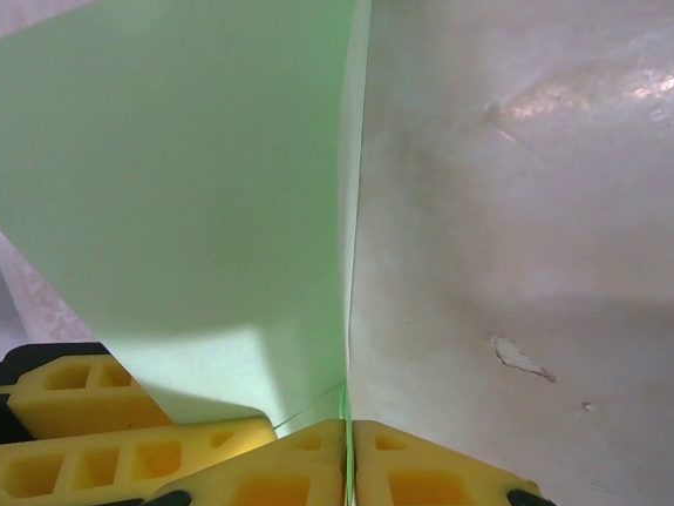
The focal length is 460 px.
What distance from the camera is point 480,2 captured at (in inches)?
2.82

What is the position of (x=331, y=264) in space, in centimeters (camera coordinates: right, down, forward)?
(-0.1, 0.2, 9.6)

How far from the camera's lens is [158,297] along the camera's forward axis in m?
0.09

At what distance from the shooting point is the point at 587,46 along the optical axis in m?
0.06

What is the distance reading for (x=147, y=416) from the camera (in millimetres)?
117

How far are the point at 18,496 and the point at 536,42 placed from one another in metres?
0.12

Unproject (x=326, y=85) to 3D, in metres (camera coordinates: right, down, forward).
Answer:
(-0.002, -0.029, 0.080)

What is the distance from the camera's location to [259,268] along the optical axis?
0.09 metres

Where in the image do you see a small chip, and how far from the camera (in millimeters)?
(522, 357), 86 millimeters

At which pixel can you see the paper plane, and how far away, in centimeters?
(184,193), 8.1 centimeters

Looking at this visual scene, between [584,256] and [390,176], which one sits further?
[390,176]

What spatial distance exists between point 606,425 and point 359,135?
0.07 m

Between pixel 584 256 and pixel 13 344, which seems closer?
pixel 584 256

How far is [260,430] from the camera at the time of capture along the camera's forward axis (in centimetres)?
10.9

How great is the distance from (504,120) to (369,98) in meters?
0.03

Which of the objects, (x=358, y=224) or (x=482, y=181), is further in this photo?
(x=358, y=224)

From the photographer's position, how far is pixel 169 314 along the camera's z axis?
0.09 metres

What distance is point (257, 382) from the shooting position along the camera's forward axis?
104 millimetres

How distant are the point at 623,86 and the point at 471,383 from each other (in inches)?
2.43
